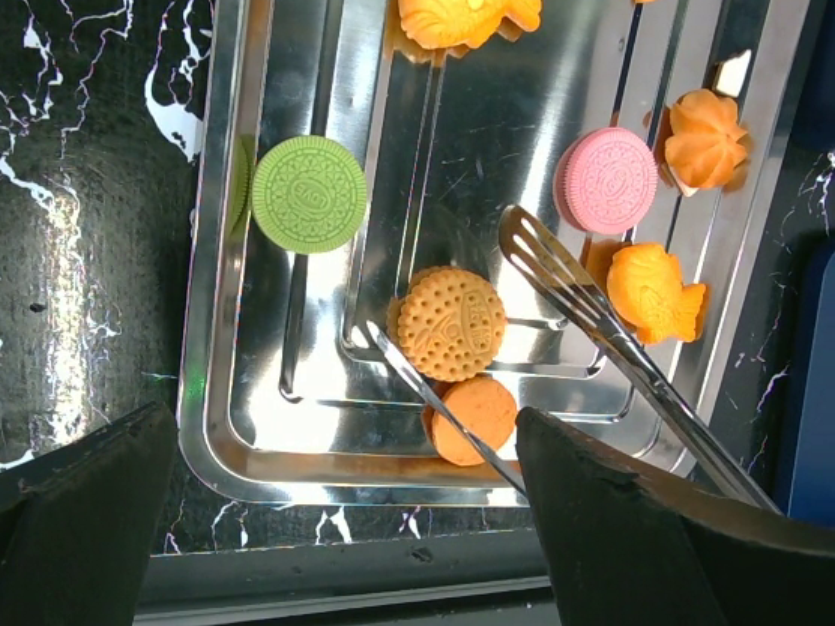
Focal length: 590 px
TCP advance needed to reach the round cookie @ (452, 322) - 83 mm
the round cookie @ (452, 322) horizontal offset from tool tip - right by 41 mm
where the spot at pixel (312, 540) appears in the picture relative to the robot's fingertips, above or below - below
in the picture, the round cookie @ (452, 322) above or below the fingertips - above
